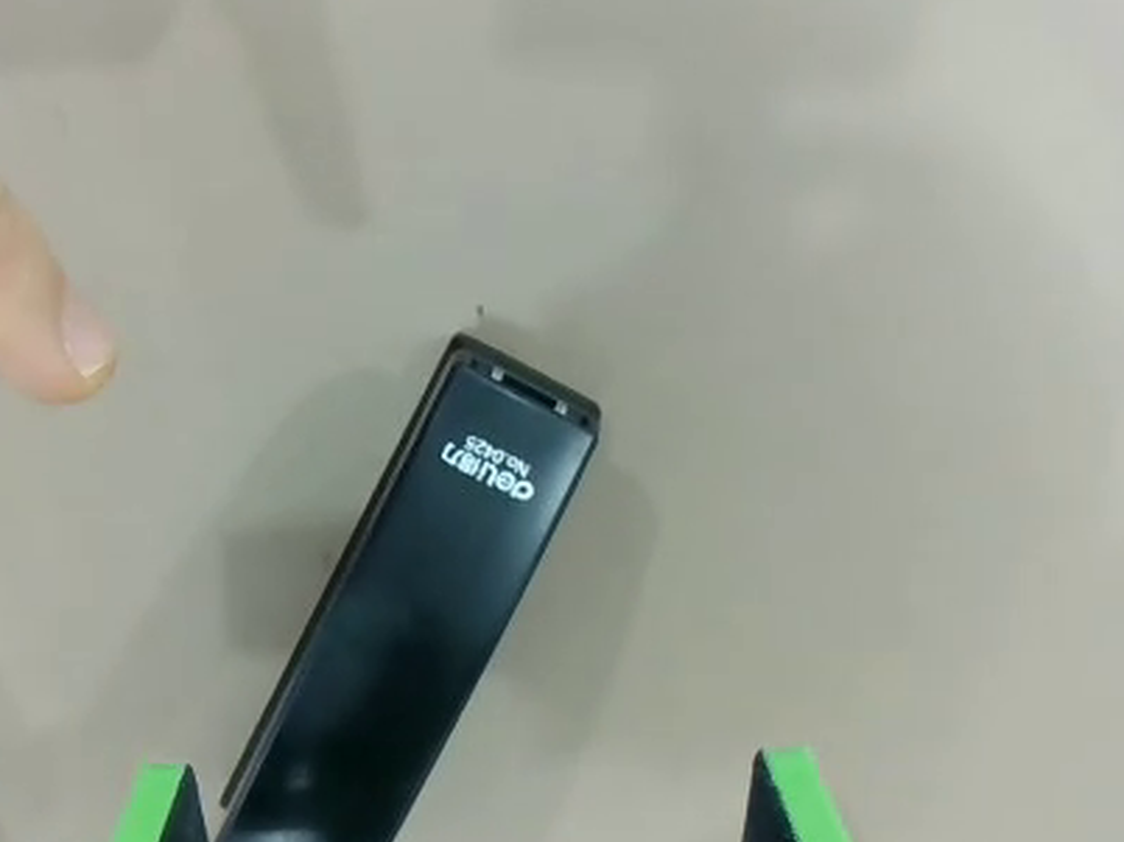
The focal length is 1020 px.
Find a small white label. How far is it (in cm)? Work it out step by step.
Location: (476, 457)
Opposite edges: (445, 443), (533, 487)
Size in pixels = √((533 - 445)² + (487 - 443)²) = 98 px
True size ≈ 1.6 cm
Distance = focal length · true size / size in pixels = 1020 · 1.6 / 98 = 16.7 cm
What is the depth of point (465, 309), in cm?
19.4
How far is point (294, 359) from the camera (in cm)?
19.8
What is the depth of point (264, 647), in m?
0.214
